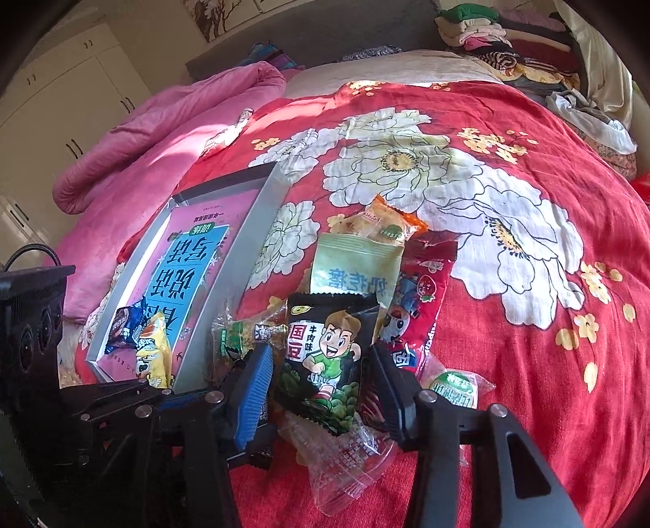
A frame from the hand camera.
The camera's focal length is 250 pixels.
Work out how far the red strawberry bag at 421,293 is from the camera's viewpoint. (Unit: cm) 10.8
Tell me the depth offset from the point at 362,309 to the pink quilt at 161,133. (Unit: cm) 45.7
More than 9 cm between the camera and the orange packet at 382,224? yes
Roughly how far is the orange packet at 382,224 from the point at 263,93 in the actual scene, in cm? 82.5
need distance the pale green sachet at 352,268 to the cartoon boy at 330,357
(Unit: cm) 5.4
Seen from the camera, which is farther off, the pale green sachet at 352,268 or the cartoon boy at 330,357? pale green sachet
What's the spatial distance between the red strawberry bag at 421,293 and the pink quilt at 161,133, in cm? 87.2
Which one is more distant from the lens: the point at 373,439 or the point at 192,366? point at 192,366
